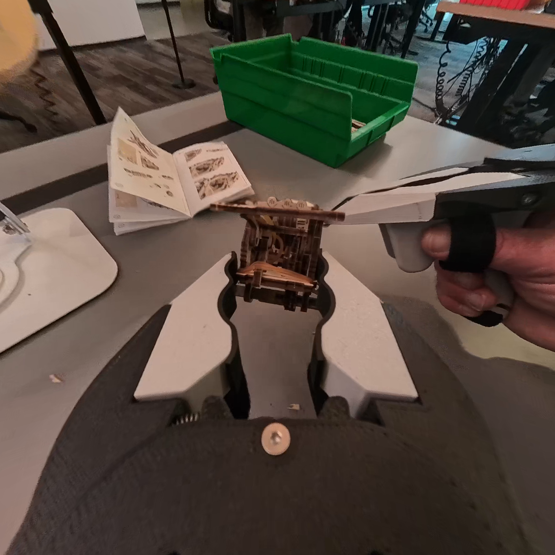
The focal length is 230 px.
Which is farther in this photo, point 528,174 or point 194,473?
point 528,174

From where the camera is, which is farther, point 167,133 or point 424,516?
point 167,133

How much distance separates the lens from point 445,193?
0.123 metres

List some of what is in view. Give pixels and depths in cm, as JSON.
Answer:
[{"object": "wooden model", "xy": [277, 258], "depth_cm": 13.1}]

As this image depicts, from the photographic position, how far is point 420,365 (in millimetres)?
68

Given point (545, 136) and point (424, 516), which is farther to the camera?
point (545, 136)

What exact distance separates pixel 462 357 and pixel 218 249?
10.24 inches

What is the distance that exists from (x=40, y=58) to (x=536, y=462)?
4.889 meters

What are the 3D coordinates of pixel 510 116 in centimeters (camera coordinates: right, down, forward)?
(197.2, -135.9, 196.8)

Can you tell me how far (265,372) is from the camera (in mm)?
192

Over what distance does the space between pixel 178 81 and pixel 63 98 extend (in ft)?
3.582

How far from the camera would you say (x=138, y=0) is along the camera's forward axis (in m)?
3.460

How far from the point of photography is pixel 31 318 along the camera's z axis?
208mm

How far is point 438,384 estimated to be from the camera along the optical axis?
0.064 meters

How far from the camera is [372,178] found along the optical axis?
36.4cm

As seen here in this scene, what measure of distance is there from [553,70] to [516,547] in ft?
11.886

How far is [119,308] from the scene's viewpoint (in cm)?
22.1

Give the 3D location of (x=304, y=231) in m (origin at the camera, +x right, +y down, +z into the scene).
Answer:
(0.014, -0.024, 0.123)
